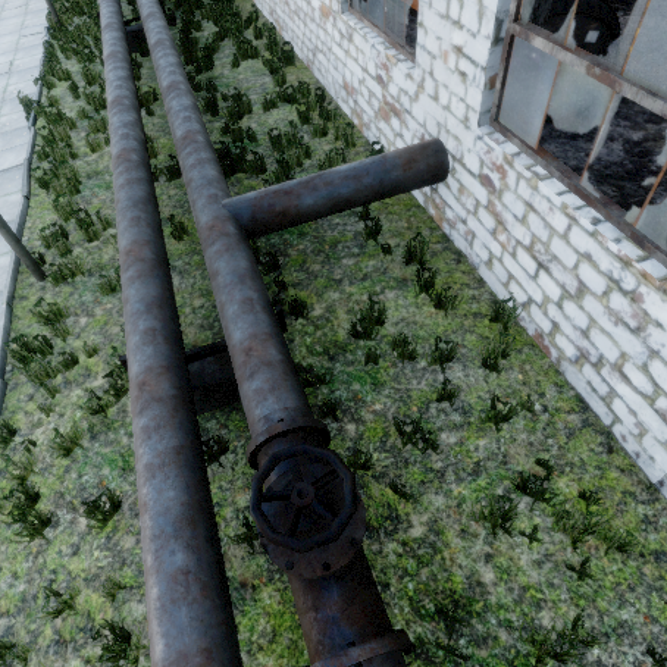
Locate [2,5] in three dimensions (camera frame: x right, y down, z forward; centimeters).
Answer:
(-1320, -1304, 1779)

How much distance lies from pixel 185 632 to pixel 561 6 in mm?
9262

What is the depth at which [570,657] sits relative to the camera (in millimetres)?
3676

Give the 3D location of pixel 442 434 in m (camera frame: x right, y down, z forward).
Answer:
(1.15, 1.08, 5.12)

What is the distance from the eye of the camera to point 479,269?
6504mm

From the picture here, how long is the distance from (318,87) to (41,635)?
990 cm

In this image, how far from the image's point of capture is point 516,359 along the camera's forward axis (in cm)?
565

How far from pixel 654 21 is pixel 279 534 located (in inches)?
489

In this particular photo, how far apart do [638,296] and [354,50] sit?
21.4ft

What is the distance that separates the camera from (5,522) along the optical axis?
14.9ft

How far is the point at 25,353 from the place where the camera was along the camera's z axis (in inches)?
234

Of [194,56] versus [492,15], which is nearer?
[492,15]

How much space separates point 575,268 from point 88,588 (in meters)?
5.62

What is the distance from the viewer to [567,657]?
3.70 meters

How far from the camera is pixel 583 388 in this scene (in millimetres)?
5199

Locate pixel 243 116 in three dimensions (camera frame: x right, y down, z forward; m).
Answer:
(-1.95, -4.59, 9.87)

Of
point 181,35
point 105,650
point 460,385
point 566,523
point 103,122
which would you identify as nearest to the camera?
point 105,650

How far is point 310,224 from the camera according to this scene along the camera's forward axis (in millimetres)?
7537

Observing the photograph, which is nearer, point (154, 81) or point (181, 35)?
point (154, 81)

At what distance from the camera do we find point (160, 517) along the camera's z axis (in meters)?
3.45

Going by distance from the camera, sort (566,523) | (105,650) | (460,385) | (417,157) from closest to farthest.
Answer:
(105,650), (566,523), (460,385), (417,157)

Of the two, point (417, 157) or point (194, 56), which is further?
point (194, 56)

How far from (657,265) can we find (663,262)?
0.14ft
